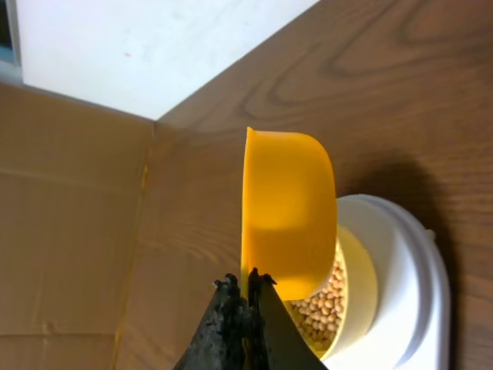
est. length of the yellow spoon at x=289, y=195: 5.8 centimetres
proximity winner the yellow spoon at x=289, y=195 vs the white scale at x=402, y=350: the yellow spoon
